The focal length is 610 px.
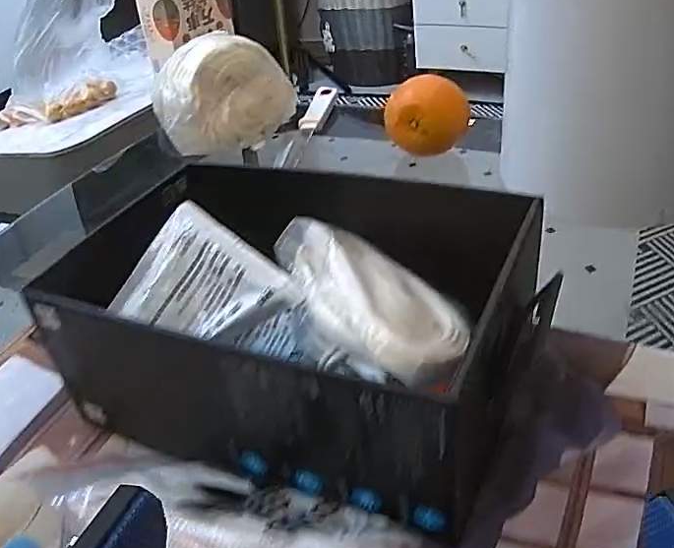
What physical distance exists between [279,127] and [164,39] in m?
0.769

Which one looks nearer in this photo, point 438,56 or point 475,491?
point 475,491

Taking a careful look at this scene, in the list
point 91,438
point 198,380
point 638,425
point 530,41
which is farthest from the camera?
point 530,41

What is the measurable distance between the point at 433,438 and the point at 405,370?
0.042 meters

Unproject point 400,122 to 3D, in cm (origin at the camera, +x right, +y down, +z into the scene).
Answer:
(4.5, -11.2, 43.5)

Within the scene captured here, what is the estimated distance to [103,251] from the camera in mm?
254

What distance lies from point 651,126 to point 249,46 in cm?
35.2

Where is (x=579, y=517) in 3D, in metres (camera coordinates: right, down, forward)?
(0.083, 0.084, 0.186)

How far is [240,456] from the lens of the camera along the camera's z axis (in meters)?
0.207

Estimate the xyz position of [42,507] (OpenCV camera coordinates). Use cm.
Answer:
(-12.5, 9.3, 21.7)

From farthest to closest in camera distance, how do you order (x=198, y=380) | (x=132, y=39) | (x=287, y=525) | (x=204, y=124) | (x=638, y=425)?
1. (x=132, y=39)
2. (x=204, y=124)
3. (x=638, y=425)
4. (x=198, y=380)
5. (x=287, y=525)

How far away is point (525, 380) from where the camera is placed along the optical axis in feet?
0.809

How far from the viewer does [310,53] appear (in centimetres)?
238.0

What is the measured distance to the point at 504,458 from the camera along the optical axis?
213 mm

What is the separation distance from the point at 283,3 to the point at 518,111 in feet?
7.246

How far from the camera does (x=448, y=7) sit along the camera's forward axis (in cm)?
181.9

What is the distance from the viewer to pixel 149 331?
18.6 cm

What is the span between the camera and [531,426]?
0.736 feet

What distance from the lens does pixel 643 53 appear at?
0.965 feet

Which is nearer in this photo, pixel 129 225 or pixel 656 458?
pixel 656 458

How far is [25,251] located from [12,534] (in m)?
0.278

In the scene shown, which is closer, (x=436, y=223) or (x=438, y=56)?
(x=436, y=223)

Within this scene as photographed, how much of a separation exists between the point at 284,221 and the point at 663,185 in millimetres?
235
